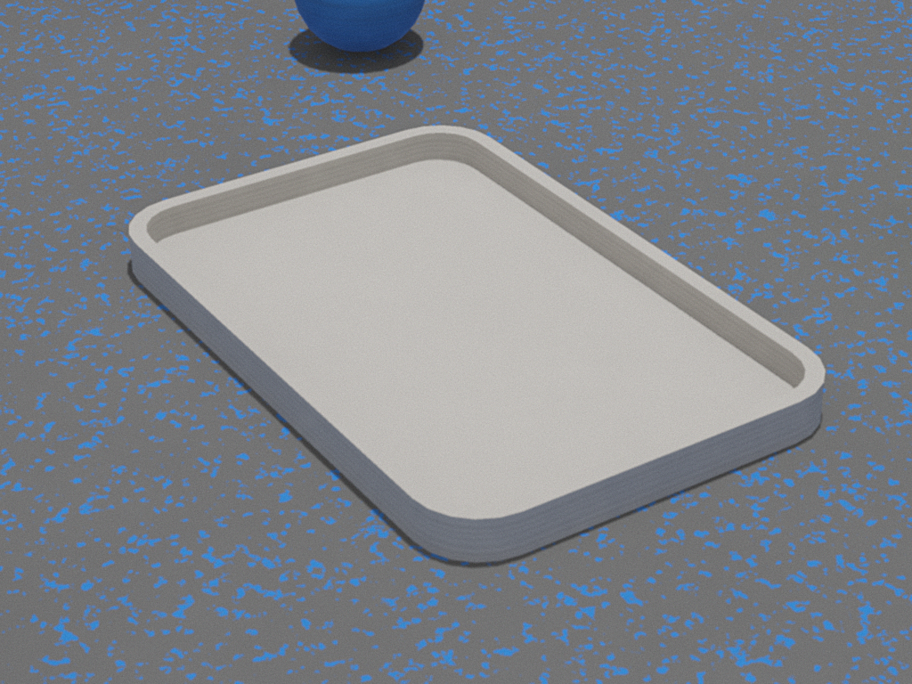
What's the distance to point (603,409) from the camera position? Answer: Roughly 20.2 in.
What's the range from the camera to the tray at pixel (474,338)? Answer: Roughly 21.3 in.
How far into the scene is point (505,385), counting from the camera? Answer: Roughly 20.6 in.
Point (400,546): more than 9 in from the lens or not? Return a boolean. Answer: True
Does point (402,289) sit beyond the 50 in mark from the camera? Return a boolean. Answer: False
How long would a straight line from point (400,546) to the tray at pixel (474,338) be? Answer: Roughly 3.3 in.
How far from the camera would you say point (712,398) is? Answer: Roughly 20.3 in.
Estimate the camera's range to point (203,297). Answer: Roughly 21.4 in.
